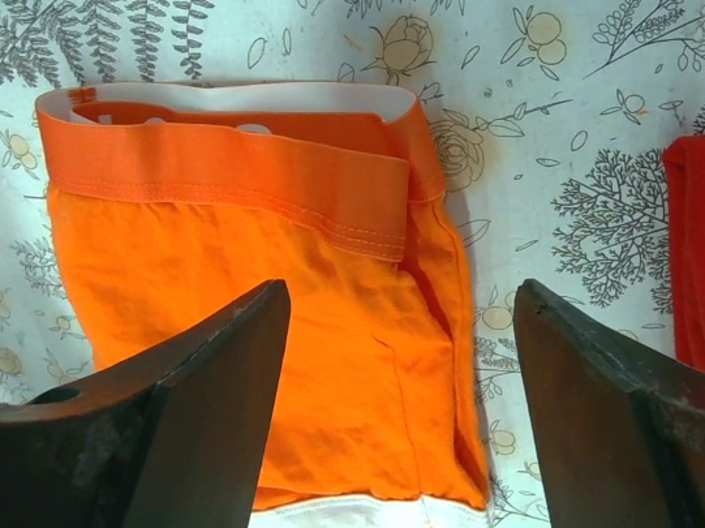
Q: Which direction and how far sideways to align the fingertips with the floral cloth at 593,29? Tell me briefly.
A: Estimate: 2.3in right.
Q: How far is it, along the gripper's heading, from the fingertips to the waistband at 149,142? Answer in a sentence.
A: The waistband at 149,142 is 2.7in ahead.
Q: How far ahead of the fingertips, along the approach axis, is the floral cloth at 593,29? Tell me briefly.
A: 2.9in in the pointing direction.
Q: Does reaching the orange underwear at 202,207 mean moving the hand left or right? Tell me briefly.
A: My answer: left.
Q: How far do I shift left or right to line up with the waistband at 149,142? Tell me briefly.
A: Maybe 3.5in left.
